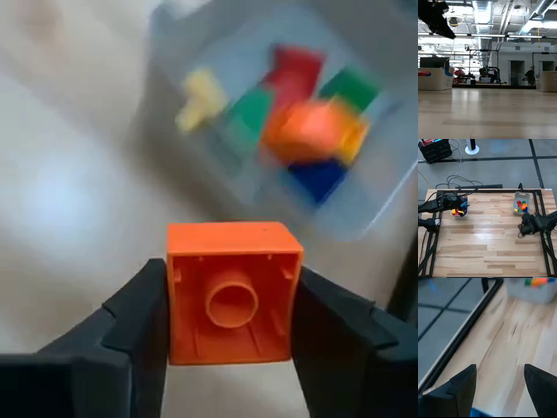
### Find which of the point at column 317, row 399 and the point at column 96, row 260 lies farther from the camera.
The point at column 96, row 260, I'd say.

### How far does the orange cube-like block located at column 233, row 293 lie from the point of view of this shot?
The orange cube-like block located at column 233, row 293 sits about 3.5 inches away.

### Compared with the point at column 237, row 94, is the point at column 149, row 355 farther from the camera? Return a boolean.
false

### How much distance lies between the orange cube-like block located at column 233, row 293 and the point at column 144, row 216, point to point?
The distance is about 5.3 inches.

### I'd like to know the distance between the point at column 149, row 355 and the point at column 269, row 115.
Close to 7.2 inches.

### camera to the point at column 182, row 156 distance pls
Around 8.8 inches.

